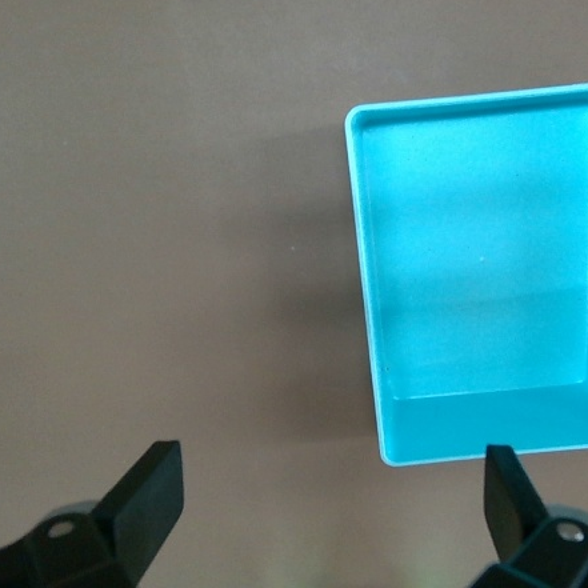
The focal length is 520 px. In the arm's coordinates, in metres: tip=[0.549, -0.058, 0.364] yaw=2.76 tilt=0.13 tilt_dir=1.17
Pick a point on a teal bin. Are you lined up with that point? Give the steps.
Teal bin: pixel (504, 204)
Where the gripper would land: (358, 241)
Offset right in the image ~ 0.144 m
Offset up in the image ~ 0.035 m
Image right, in the arm's axes = (cos(yaw), sin(yaw)) = (cos(2.76), sin(2.76)) = (-0.928, 0.372)
Image up, in the arm's axes = (-sin(yaw), cos(yaw)) = (-0.372, -0.928)
Move = offset right * image right + offset up * image up = 0.144 * (-0.928, 0.372) + 0.035 * (-0.372, -0.928) = (-0.147, 0.021) m
Target = tip + move = (0.549, -0.058) + (-0.147, 0.021) = (0.402, -0.037) m
Length of the move = sqrt((-0.147)**2 + 0.021**2) = 0.148 m
Lined up (within 0.02 m)? 0.148 >= 0.02, so no
